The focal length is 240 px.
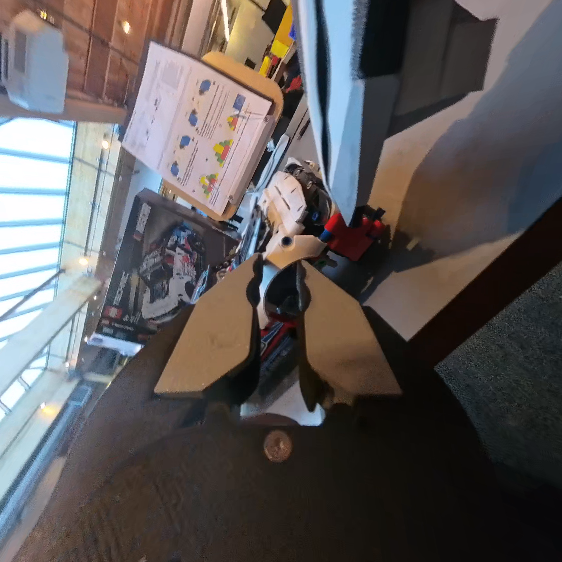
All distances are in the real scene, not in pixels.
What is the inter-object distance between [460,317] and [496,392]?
74.6cm

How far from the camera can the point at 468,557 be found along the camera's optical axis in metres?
0.037

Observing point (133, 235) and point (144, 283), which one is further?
point (144, 283)

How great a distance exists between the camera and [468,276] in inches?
4.17

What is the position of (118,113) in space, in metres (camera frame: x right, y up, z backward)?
(-3.098, 3.182, -4.485)

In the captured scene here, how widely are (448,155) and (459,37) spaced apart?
0.244ft

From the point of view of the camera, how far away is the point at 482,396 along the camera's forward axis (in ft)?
2.095

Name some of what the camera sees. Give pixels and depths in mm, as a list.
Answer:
- dark Lego box (158,267): 609 mm
- printed sheet (197,130): 593 mm

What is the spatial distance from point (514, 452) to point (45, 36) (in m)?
4.028

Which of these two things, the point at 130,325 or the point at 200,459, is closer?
the point at 200,459

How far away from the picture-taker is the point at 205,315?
0.089 metres

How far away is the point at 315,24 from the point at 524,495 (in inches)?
32.84

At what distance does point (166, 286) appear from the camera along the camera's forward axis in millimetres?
645

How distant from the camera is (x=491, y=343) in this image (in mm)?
661

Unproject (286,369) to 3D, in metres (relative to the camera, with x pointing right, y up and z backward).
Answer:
(0.005, -0.080, -0.213)

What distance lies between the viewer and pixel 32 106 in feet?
7.471

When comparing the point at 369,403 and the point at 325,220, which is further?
the point at 325,220

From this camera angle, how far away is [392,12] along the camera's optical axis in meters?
0.063
